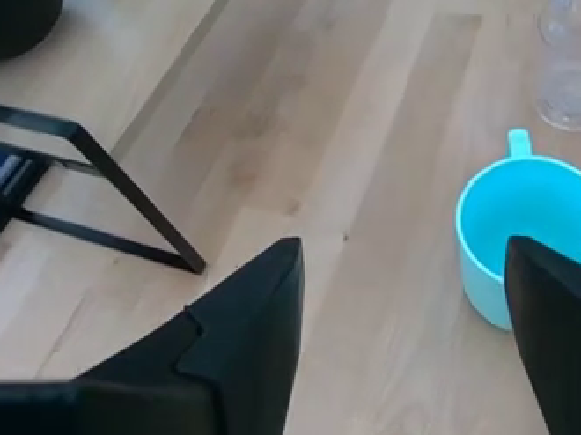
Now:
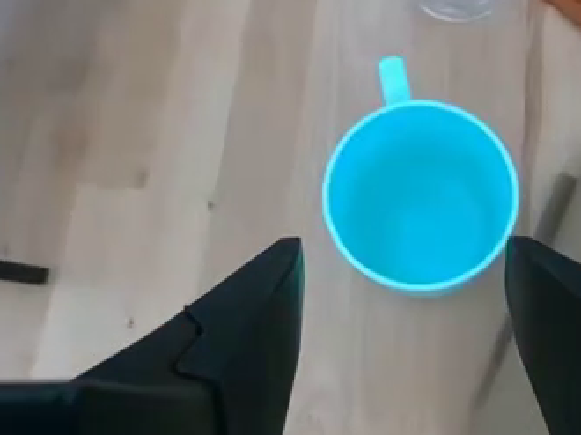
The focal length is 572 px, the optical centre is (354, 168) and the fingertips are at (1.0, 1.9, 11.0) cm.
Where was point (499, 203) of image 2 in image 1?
out of view
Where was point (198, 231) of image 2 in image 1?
[332, 256]
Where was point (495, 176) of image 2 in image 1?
out of view
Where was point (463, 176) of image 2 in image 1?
[568, 226]
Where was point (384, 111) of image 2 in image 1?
[512, 160]
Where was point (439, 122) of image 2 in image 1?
[554, 175]
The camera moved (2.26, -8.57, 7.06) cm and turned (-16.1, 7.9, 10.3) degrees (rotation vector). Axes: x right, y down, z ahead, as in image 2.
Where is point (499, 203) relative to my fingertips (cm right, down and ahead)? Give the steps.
In image 1: out of view, so can't triangulate
Depth by eye ≈ 26.7 cm
Right of the camera = (x - centre x) × depth / focal length = (499 - 354) × 26.7 / 572 = 6.8 cm
Down from the camera = (y - centre y) × depth / focal length = (203 - 168) × 26.7 / 572 = 1.6 cm
From the fingertips = (right, down, depth) - fingertips = (6.8, 1.6, 26.7) - (1.0, 1.9, 11.0) = (5.8, -0.3, 15.7) cm
Is that point where the fingertips would close? no
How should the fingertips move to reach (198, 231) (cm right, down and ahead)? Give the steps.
In image 1: (332, 256)
Lens distortion: small
Without the rotation = (332, 256) rotated by (16.1, -7.9, -10.3) degrees = (254, 105)
Parallax in y = 105 - 231 = -126 px
Pixels from centre = 105 - 168 = -63 px
Depth = (focal length × move down - pixels from centre × move ahead) / parallax = (572 × (-8.57) - (-63) × 7.06) / (-126) = (-4902.04 - (-444.78)) / (-126) = -4457.26 / (-126) = 35.4 cm
Right of the camera = (x - centre x) × depth / focal length = (198 - 354) × 35.4 / 572 = -9.7 cm
Down from the camera = (y - centre y) × depth / focal length = (231 - 168) × 35.4 / 572 = 3.9 cm
From the fingertips = (right, down, depth) - fingertips = (-9.7, 3.9, 35.4) - (1.0, 1.9, 11.0) = (-10.7, 2.0, 24.4) cm
Is that point where the fingertips would close? no
